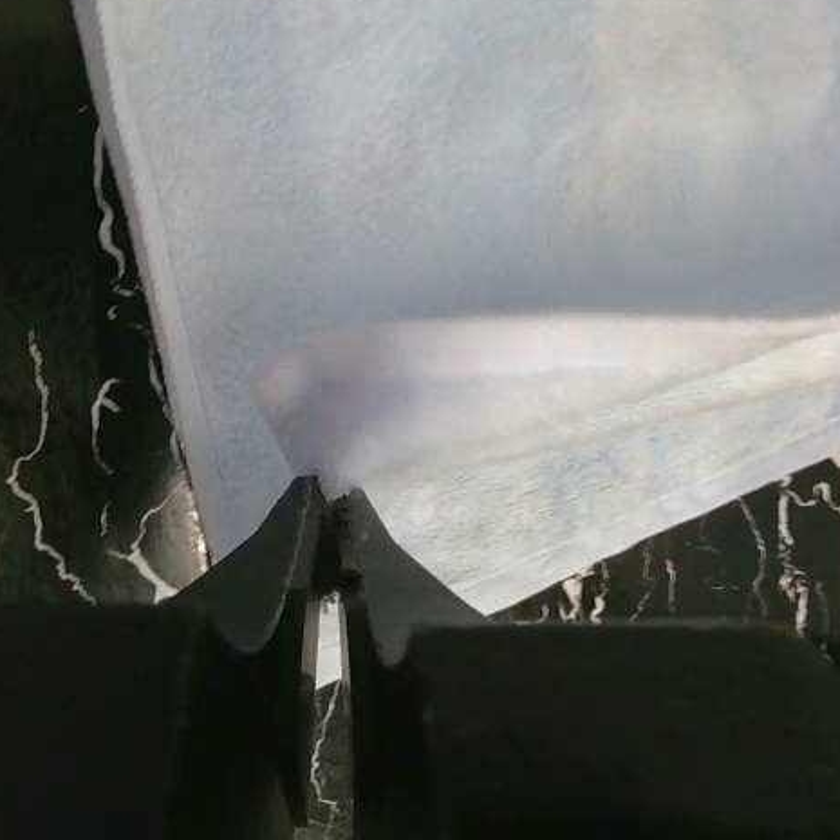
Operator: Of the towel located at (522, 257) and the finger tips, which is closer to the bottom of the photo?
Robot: the finger tips
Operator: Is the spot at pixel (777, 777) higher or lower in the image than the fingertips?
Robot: lower
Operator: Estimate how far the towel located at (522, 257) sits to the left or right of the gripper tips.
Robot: 6.7 cm right
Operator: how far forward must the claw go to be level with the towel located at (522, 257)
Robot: ~12.5 cm
